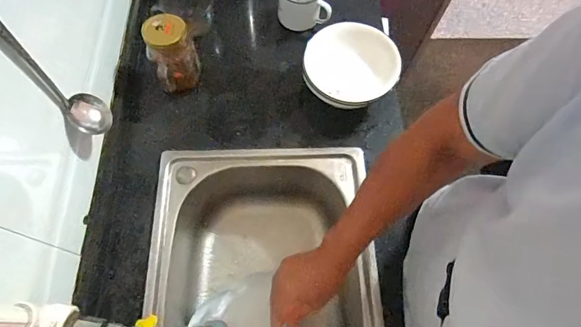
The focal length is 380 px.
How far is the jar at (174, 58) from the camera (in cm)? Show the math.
Opposite edges: (159, 13), (184, 92)
True size ≈ 14.8 cm
Apparent size = √((184 - 159)² + (92 - 13)²) = 83 px
Distance = focal length × true size / apparent size = 380 × 14.8 / 83 = 67.8 cm
